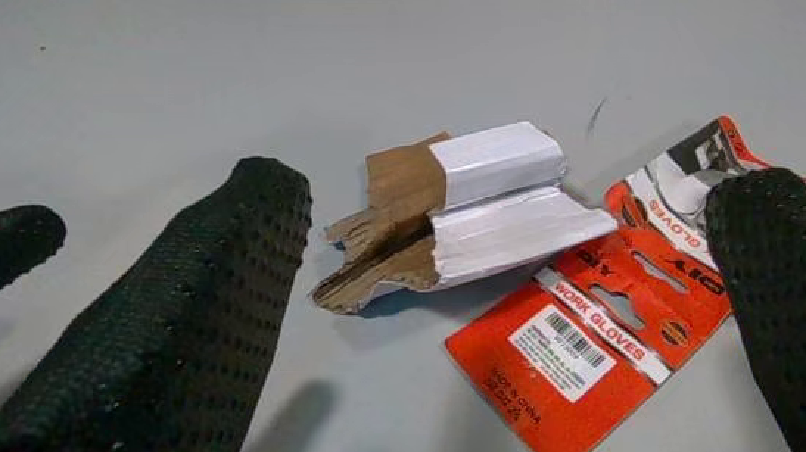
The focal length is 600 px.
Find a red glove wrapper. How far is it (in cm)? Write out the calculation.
Pixel: (609, 333)
Opposite edges: (591, 242), (694, 353)
Span in pixels = sqrt((694 - 591)**2 + (353 - 242)**2) = 151 px
Real span ~ 5.2 cm
Depth = focal length * real span / span in pixels = 600 * 5.2 / 151 = 20.7 cm
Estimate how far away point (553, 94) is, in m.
0.31
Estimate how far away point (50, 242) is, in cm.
16.9
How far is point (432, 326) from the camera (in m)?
0.20
